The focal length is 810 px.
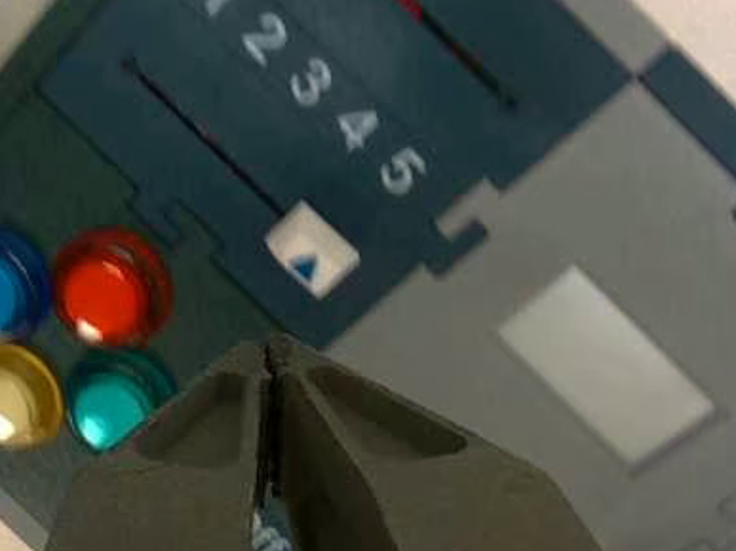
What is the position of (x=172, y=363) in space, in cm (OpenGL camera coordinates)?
(-5.3, -2.4, -21.3)

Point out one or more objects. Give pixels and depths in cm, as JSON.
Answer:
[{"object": "bottom slider", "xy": [312, 249], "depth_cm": 18.7}]

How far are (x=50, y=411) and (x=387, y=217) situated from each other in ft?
0.353

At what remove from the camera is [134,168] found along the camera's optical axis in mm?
195

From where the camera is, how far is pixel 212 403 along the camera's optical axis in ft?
0.341

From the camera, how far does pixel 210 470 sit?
0.086m

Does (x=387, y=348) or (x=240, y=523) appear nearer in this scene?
(x=240, y=523)

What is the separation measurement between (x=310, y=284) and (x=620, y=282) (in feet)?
0.238

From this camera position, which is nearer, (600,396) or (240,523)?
(240,523)

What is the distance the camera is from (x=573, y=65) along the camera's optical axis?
185 mm

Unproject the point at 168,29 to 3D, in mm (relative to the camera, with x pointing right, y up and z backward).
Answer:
(-47, 59, -184)

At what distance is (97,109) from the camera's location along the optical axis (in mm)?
191

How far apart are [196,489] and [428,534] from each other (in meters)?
0.023

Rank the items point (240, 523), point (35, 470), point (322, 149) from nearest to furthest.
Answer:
point (240, 523), point (322, 149), point (35, 470)

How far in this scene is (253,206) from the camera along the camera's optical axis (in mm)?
198

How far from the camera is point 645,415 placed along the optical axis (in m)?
0.214

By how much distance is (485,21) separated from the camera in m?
0.182

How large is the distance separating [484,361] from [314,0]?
9.7 centimetres
